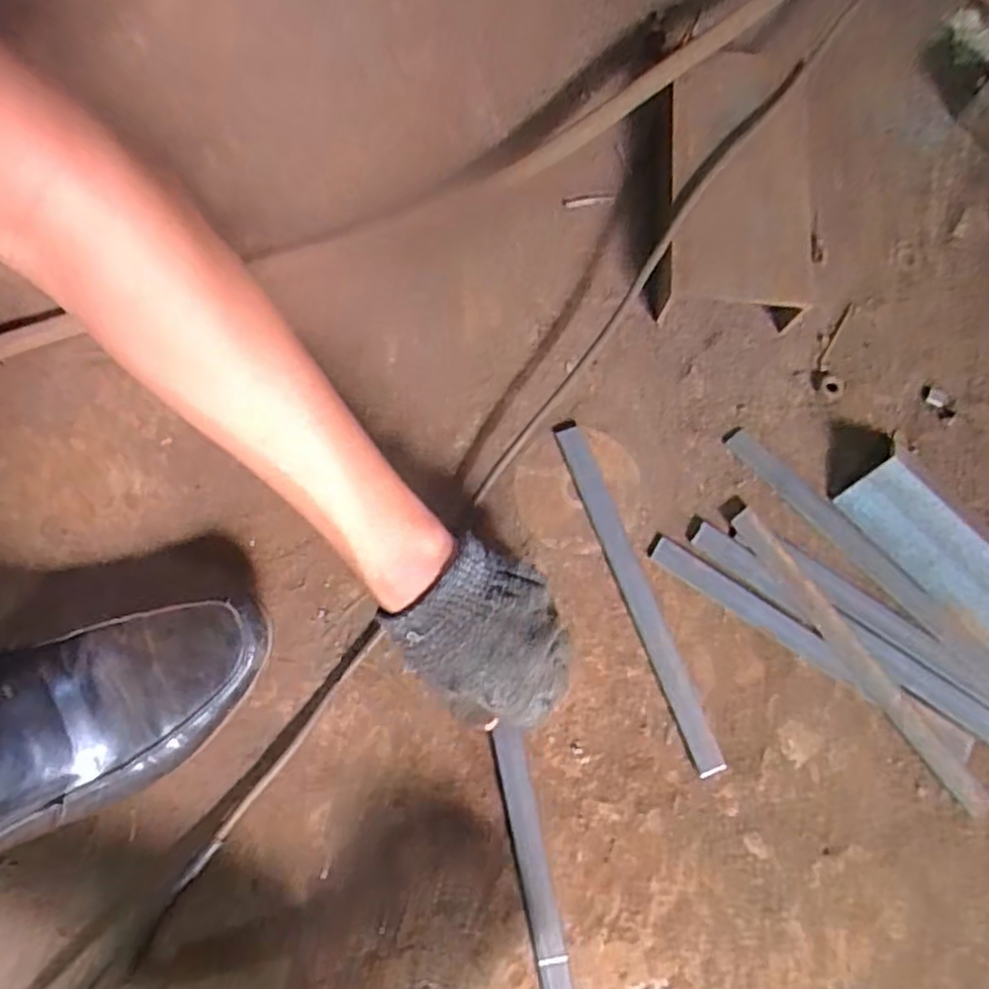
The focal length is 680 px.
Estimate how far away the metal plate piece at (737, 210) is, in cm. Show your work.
Edge pixels: (730, 52), (730, 302)
Actual size: about 19.1 cm
Apparent size = 302 - 52 = 250 px
Depth = focal length * actual size / apparent size = 680 * 19.1 / 250 = 52.0 cm
